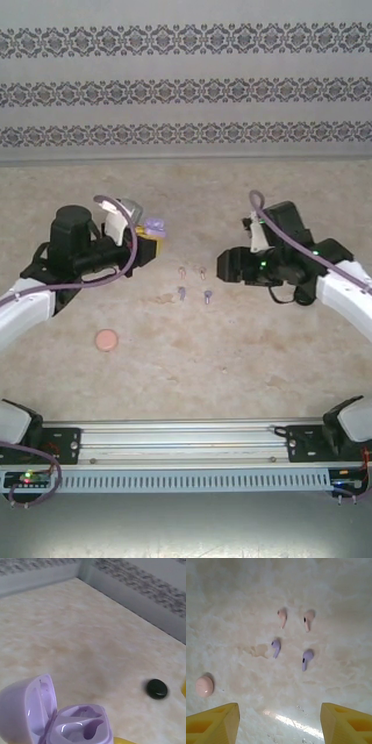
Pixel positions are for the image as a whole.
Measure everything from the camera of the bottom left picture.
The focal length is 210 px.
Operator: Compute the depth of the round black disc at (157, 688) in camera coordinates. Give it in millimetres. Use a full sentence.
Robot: From where the picture was taken, the round black disc at (157, 688) is about 433 mm away.
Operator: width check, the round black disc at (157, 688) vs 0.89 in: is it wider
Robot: yes
